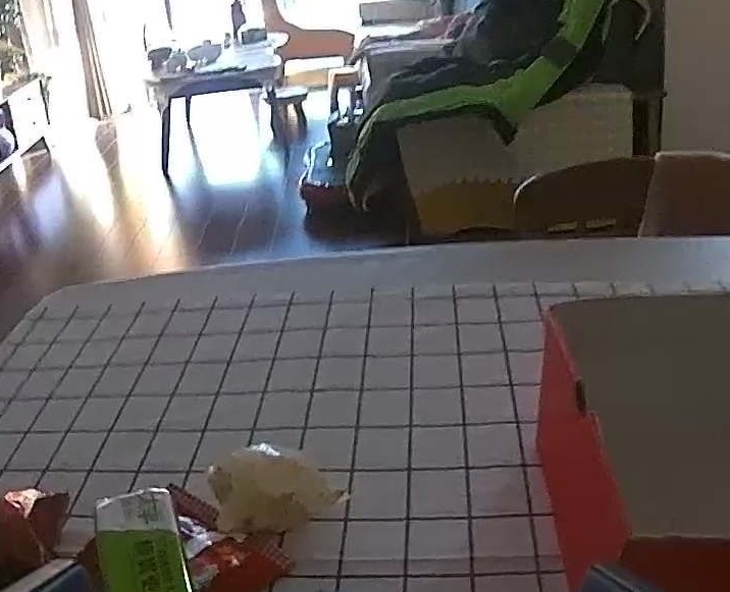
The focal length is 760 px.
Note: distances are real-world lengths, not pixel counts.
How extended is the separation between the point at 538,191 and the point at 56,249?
2649mm

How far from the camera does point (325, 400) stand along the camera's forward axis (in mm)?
586

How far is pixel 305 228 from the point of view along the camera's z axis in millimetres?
2980

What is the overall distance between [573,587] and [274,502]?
0.186 metres

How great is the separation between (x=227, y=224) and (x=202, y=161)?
875 millimetres

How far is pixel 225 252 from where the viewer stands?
2.879 meters

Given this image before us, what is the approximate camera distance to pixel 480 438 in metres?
0.533

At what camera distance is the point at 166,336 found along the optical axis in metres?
0.700

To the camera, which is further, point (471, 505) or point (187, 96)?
point (187, 96)

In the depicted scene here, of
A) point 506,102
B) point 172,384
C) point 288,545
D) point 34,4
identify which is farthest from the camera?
point 34,4

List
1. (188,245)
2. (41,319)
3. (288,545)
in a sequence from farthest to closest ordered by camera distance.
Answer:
(188,245) → (41,319) → (288,545)

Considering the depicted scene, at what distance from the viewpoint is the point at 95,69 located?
14.800ft

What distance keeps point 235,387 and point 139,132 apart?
158.07 inches

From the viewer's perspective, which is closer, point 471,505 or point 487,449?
point 471,505

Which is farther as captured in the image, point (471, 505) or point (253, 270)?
point (253, 270)

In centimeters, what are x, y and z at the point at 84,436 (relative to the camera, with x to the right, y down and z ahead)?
(-22.4, 10.8, 57.0)

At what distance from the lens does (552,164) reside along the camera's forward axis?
2.131 m

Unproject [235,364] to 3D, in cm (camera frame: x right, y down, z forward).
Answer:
(-11.2, 5.8, 64.6)

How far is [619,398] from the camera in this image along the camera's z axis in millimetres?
498

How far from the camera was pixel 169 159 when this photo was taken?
12.326 ft

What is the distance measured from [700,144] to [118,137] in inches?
130.82

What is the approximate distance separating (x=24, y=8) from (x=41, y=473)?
177.53 inches

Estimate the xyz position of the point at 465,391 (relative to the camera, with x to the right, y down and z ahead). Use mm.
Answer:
(78, 73, 583)
